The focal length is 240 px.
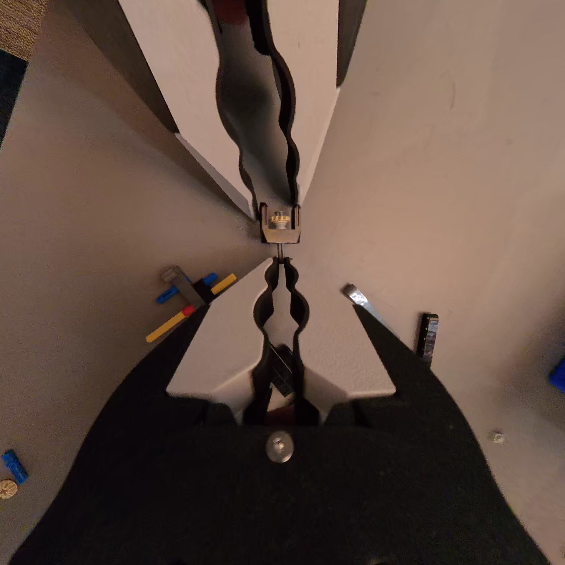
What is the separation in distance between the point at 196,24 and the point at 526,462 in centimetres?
36.9

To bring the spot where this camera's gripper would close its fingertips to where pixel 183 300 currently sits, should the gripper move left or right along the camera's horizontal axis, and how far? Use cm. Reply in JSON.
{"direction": "left", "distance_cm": 6.8}

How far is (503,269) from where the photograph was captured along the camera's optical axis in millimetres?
179

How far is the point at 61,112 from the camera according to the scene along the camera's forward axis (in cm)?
13.6

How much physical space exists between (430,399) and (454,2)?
9.15 inches

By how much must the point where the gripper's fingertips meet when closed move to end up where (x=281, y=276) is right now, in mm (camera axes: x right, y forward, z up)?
(-1, 10, -11)

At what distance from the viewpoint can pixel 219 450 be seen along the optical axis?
49mm

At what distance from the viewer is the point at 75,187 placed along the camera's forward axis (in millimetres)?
143

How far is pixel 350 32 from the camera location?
0.087 metres

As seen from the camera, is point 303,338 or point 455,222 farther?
point 455,222

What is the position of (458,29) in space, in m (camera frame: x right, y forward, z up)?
(0.112, 0.150, 0.160)

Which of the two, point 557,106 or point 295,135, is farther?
point 557,106

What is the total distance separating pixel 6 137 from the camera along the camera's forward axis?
0.135 m

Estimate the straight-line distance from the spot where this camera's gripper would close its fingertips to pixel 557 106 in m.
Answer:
0.218

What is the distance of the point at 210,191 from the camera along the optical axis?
15.1cm

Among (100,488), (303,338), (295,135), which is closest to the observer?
(100,488)

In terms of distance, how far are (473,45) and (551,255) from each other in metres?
0.158

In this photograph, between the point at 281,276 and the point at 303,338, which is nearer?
the point at 303,338

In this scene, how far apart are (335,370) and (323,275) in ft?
0.338

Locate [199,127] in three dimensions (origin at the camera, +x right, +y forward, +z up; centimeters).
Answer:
(-3.4, 9.9, 6.5)

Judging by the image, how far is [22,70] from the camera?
18.2cm

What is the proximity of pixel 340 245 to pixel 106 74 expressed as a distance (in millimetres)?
172

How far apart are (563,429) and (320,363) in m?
0.291

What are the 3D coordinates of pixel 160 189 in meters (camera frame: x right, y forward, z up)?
(-0.076, 0.148, 0.058)

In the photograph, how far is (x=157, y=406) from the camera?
0.198 ft

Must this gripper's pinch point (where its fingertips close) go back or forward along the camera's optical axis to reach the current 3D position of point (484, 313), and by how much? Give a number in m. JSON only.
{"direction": "forward", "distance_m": 0.031}

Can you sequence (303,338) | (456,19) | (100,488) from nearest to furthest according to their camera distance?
1. (100,488)
2. (303,338)
3. (456,19)
